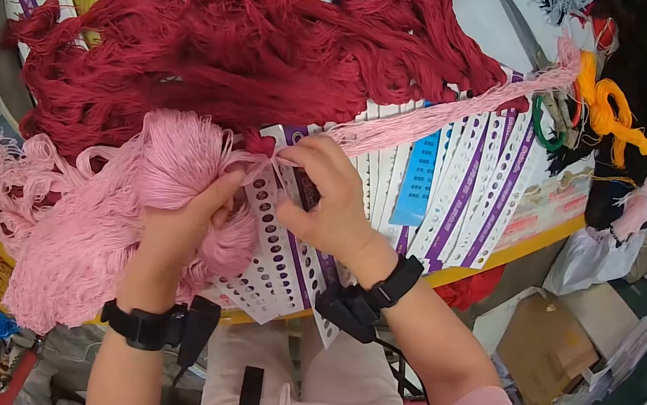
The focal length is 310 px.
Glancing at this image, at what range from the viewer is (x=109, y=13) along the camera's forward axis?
0.172 meters

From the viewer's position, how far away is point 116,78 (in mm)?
194

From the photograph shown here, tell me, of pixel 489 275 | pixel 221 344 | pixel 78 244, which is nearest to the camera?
pixel 78 244

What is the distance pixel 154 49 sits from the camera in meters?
0.182

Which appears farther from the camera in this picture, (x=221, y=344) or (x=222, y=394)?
(x=221, y=344)

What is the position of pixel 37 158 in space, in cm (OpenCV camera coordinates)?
(-26.4, -3.7, 19.1)

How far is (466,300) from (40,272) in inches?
32.33

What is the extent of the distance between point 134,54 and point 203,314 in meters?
0.228

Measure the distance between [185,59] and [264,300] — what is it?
29.6cm

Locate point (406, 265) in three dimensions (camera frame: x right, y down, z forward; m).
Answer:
(0.080, 0.059, 0.281)

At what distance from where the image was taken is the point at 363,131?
0.272 m

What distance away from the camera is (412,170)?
1.027 feet

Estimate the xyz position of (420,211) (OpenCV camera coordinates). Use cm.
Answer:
(11.1, 1.1, 33.9)

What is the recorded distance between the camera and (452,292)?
25.08 inches

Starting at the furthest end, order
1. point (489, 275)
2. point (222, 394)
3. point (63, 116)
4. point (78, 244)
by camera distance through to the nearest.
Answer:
point (489, 275) > point (222, 394) > point (78, 244) > point (63, 116)

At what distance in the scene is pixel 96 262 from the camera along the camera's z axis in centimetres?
26.6

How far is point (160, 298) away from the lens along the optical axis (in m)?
0.219

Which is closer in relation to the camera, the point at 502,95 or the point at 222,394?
the point at 502,95

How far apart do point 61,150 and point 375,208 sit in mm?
334

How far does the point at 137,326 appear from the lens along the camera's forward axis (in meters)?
0.201

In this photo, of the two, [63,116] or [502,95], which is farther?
[502,95]

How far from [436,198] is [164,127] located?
28.8 centimetres

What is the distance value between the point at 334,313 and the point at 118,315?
195 millimetres
